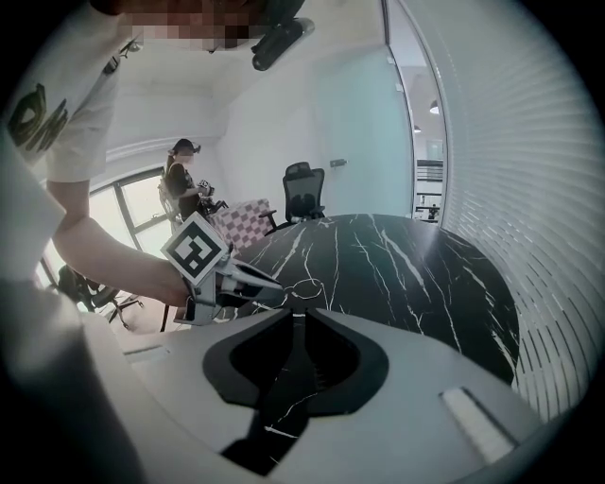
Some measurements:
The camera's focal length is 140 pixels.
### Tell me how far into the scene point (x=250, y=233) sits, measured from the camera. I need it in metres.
1.499 m

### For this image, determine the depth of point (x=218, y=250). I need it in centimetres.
16.5 cm

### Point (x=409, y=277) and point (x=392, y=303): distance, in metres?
0.086 m

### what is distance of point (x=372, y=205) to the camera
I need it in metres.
1.577 m

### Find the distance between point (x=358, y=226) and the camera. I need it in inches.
21.2 in

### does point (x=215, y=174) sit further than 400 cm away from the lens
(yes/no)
no

